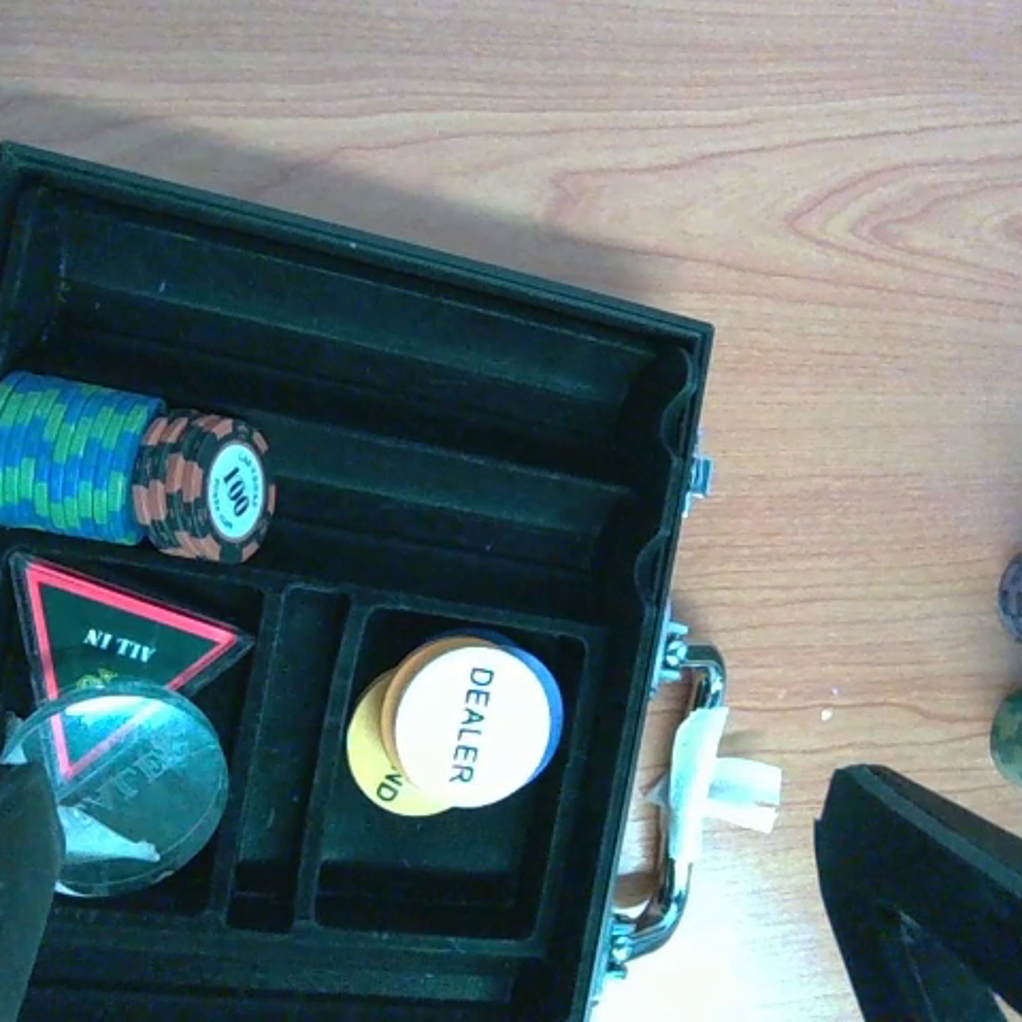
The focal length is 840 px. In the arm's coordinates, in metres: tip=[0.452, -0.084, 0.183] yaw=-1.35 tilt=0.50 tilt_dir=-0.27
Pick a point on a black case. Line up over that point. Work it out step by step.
Black case: pixel (480, 426)
Spot straight below the gripper: (309, 633)
Offset right in the image ≈ 0.054 m
Offset up in the image ≈ 0.062 m
Image right, in the arm's axes = (cos(yaw), sin(yaw)) = (cos(-1.35), sin(-1.35)) = (0.219, -0.976)
Image up, in the arm's axes = (-sin(yaw), cos(yaw)) = (0.976, 0.219)
Move = offset right × image right + offset up × image up = 0.054 × (0.219, -0.976) + 0.062 × (0.976, 0.219) = (0.072, -0.039) m
Target = tip + move = (0.452, -0.084) + (0.072, -0.039) = (0.524, -0.123) m
Length of the move = √(0.072² + (-0.039)²) = 0.082 m
Lined up to begin with (within 0.02 m)? 0.082 ≥ 0.02, so no
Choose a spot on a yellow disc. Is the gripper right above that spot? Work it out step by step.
Yellow disc: pixel (377, 776)
Spot straight below the gripper: (309, 633)
Offset right in the image ≈ 0.022 m
Offset up in the image ≈ -0.045 m
Image right, in the arm's axes = (cos(yaw), sin(yaw)) = (cos(-1.35), sin(-1.35)) = (0.219, -0.976)
Image up, in the arm's axes = (-sin(yaw), cos(yaw)) = (0.976, 0.219)
Move = offset right × image right + offset up × image up = 0.022 × (0.219, -0.976) + (-0.045) × (0.976, 0.219) = (-0.039, -0.031) m
Target = tip + move = (0.452, -0.084) + (-0.039, -0.031) = (0.413, -0.115) m
Length of the move = √((-0.039)² + (-0.031)²) = 0.050 m
Lined up (within 0.02 m)? 0.050 ≥ 0.02, so no
